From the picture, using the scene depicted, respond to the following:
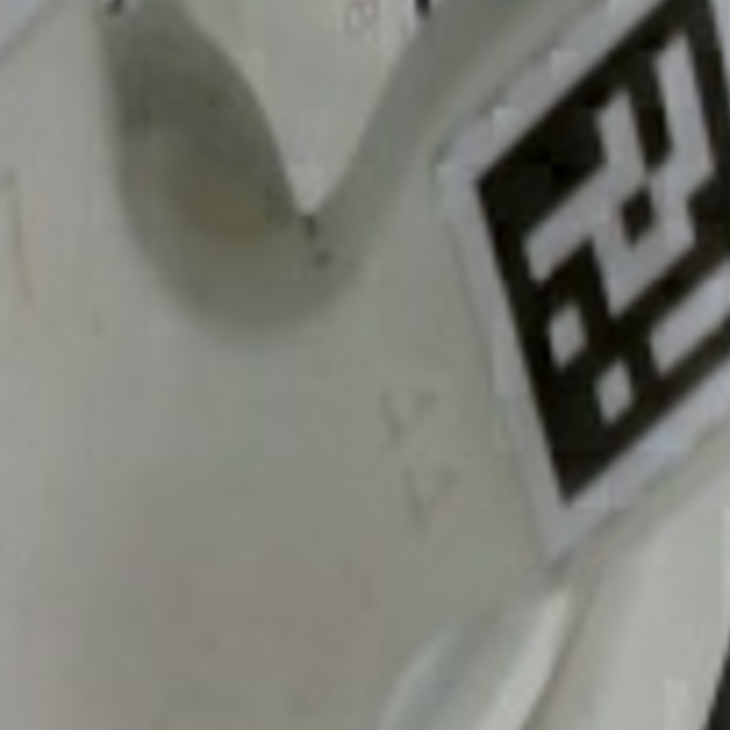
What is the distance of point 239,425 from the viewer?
0.094m

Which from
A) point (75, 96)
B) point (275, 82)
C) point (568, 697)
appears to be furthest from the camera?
point (568, 697)

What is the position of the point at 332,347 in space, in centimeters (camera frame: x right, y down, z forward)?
(-0.3, -0.1, 9.4)

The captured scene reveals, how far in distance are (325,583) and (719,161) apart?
39 millimetres

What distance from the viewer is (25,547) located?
93 mm

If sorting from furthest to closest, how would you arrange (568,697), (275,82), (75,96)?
(568,697) → (275,82) → (75,96)

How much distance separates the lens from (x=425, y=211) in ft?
0.305

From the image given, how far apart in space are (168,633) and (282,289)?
0.020 m

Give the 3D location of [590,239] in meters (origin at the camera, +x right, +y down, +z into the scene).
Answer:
(0.019, -0.006, 0.097)

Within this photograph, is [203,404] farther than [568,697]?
No

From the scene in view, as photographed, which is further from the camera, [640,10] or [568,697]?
[568,697]

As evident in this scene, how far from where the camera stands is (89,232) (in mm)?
88

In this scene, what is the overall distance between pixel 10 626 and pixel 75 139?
2.5 centimetres

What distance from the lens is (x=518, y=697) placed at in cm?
22.9

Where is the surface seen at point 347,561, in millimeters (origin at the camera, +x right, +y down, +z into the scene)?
(-2, 10, 99)

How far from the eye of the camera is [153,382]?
92 mm

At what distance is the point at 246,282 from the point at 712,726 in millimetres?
195

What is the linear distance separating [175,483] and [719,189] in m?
0.048

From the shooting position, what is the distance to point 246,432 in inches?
3.72

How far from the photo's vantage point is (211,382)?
0.305ft

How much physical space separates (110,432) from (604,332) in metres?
0.042

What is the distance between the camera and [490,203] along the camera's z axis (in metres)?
0.094
